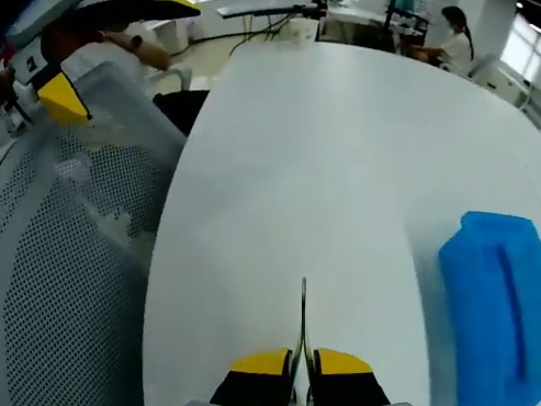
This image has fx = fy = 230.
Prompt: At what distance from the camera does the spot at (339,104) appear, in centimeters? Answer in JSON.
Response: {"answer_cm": 30.0}

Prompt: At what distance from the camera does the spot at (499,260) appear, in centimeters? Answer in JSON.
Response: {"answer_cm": 14.4}

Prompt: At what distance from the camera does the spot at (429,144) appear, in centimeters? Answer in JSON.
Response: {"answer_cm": 25.0}

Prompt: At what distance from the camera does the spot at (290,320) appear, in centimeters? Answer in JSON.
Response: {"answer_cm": 14.1}

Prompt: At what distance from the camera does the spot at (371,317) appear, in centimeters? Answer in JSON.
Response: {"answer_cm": 13.7}

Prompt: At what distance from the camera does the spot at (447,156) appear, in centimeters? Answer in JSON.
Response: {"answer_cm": 23.8}

